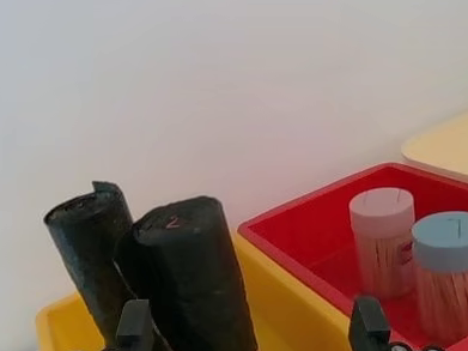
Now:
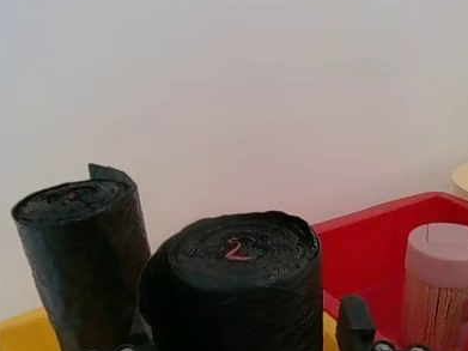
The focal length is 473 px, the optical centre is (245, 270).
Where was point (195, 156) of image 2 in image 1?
[177, 162]
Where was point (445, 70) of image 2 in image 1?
[385, 54]
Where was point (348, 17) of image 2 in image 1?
[286, 29]
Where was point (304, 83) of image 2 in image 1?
[258, 89]
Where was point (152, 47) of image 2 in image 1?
[129, 84]
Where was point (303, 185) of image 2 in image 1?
[273, 171]
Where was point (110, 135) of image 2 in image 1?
[107, 157]
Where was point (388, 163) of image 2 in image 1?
[347, 142]
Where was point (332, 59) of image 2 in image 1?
[278, 65]
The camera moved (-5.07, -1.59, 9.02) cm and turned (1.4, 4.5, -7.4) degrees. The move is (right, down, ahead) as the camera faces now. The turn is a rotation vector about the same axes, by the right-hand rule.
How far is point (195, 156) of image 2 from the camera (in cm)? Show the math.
In image 1: (177, 162)
Lens distortion: small
With the camera's turn undone = (177, 162) rotated by (-1.4, -4.5, 7.4) degrees = (153, 162)
Disparity in x = 153 - 195 = -42 px
Pixels from centre = 153 - 245 = -92 px
Depth = (focal length * move right - pixels from centre * move ahead) / disparity = (473 * (-5.07) - (-92) * 9.02) / (-42) = (-2398.11 - (-829.84)) / (-42) = -1568.27 / (-42) = 37.3 cm
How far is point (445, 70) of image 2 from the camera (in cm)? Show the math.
In image 1: (385, 54)
Lens distortion: small
With the camera's turn undone = (385, 54) rotated by (-1.4, -4.5, 7.4) degrees = (369, 89)
Disparity in x = 369 - 445 = -76 px
Pixels from centre = 369 - 245 = 124 px
Depth = (focal length * move right - pixels from centre * move ahead) / disparity = (473 * (-5.07) - 124 * 9.02) / (-76) = (-2398.11 - 1118.48) / (-76) = -3516.59 / (-76) = 46.3 cm
